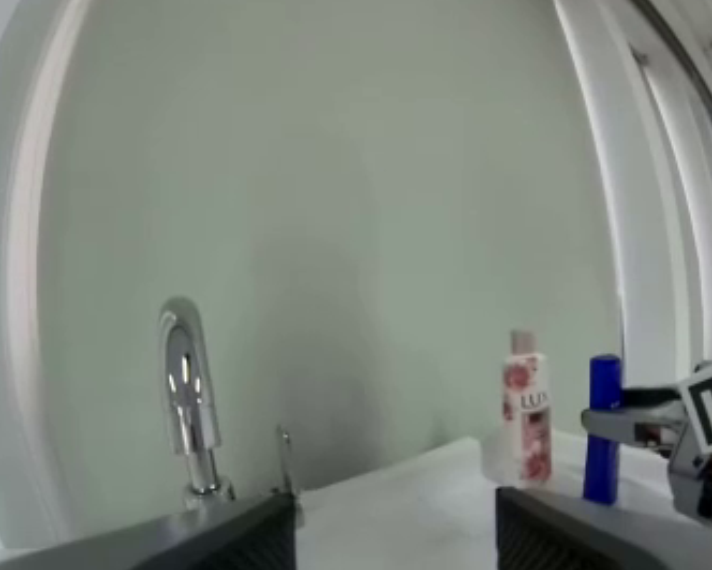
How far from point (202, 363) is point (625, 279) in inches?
50.43

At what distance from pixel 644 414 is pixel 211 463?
0.384 m

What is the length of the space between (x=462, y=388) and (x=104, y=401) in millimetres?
592

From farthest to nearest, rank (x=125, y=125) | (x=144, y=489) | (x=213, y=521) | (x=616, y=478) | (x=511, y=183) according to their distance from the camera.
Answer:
1. (x=511, y=183)
2. (x=125, y=125)
3. (x=144, y=489)
4. (x=616, y=478)
5. (x=213, y=521)

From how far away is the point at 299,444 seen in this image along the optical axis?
44.9 cm

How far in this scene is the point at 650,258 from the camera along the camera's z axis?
85.3 centimetres

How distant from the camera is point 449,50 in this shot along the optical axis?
717 mm

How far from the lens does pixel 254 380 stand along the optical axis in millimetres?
445

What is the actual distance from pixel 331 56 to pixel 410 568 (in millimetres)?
809

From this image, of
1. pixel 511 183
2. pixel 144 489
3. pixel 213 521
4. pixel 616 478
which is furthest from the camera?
pixel 511 183

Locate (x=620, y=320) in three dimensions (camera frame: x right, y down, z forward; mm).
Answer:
(882, 91, 874)

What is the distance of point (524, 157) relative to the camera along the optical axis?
2.487 feet

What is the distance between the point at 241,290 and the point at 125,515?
1.205ft

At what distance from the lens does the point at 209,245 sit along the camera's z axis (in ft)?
1.492

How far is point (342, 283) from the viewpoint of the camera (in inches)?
20.50

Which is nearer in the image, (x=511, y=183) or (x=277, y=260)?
(x=277, y=260)

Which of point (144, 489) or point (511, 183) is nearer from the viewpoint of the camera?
point (144, 489)

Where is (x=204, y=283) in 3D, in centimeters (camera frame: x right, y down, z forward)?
(-21.3, -0.5, 44.4)

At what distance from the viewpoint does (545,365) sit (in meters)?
0.356

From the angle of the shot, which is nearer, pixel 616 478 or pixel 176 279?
pixel 616 478

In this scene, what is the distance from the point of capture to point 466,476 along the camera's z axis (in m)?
0.375

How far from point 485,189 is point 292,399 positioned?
0.584 metres

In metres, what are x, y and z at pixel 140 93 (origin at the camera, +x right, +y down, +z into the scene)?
(-0.341, -0.312, 0.445)
